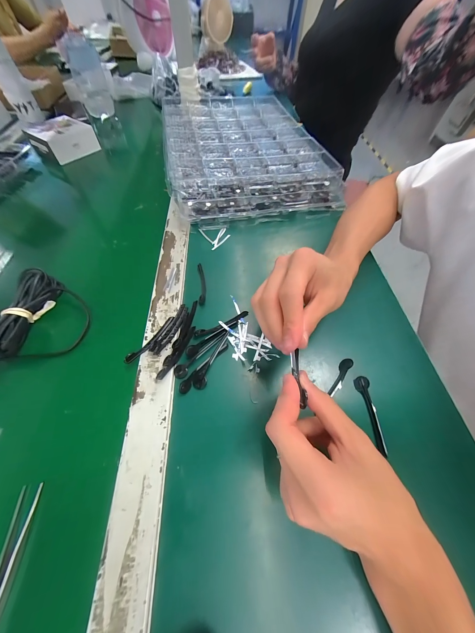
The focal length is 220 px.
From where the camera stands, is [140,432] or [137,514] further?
[140,432]

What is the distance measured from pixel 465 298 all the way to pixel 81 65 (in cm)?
101.7

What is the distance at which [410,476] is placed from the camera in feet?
0.927

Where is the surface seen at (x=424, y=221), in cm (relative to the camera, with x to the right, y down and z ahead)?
(26.4, -13.4, 31.2)

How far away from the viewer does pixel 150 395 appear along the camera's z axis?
0.751 ft

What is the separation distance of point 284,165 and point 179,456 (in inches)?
19.30

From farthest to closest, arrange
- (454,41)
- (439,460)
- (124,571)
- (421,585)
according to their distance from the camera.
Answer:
1. (454,41)
2. (439,460)
3. (124,571)
4. (421,585)

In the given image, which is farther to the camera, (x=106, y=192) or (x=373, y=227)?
(x=106, y=192)

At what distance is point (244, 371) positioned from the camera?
0.249 metres

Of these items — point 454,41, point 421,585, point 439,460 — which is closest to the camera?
point 421,585

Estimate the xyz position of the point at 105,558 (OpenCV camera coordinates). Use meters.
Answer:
(-0.100, 0.183, 0.166)

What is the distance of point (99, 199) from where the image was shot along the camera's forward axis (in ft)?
1.936

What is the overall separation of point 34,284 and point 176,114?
0.538m

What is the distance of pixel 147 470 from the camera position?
0.640 ft

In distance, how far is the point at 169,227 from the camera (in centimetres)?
37.8

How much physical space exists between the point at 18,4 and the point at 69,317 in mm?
2009

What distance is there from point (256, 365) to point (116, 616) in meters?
0.209

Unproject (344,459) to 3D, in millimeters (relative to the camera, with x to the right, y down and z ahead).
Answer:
(68, 91, 141)

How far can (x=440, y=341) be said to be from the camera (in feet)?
1.001

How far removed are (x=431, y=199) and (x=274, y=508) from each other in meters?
0.403

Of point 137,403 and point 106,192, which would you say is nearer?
point 137,403

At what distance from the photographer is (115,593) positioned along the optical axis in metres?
0.157

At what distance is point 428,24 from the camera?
0.465m
